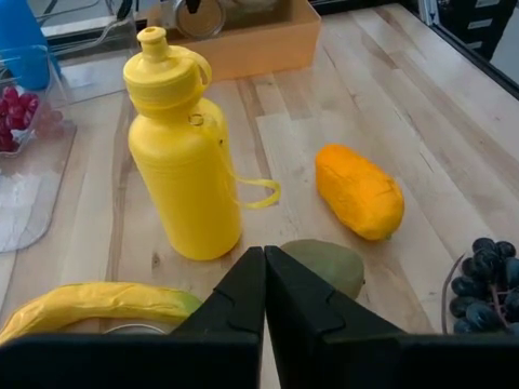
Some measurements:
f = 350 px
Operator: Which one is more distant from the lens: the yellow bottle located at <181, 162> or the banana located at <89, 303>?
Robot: The banana
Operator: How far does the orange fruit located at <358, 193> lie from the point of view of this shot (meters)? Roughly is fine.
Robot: Roughly 0.30 m
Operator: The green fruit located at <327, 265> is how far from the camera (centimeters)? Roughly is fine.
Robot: Roughly 26 cm
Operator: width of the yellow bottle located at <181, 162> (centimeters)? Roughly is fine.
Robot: Roughly 7 cm
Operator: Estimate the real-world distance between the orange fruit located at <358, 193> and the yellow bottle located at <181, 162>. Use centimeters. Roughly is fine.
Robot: Roughly 16 cm
